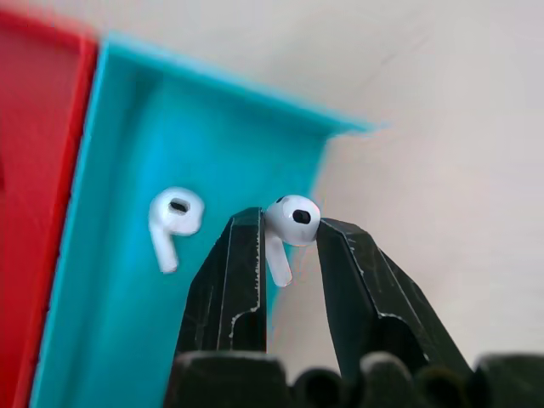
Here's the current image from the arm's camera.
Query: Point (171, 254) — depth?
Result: It's roughly 11.8 centimeters from the lens.
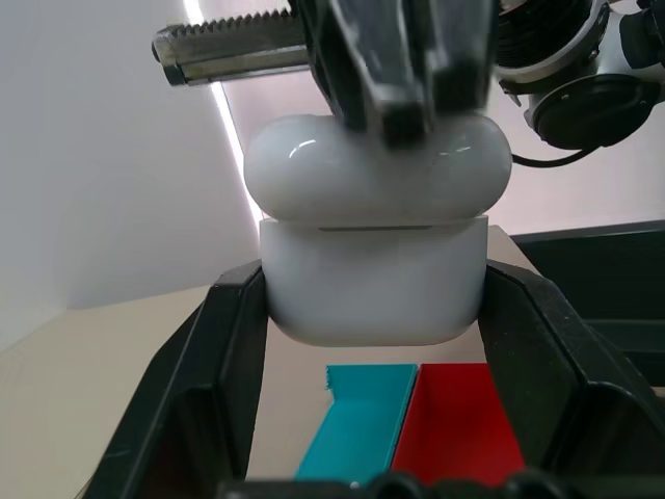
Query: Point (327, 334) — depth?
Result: It's roughly 8.9 centimeters from the lens.
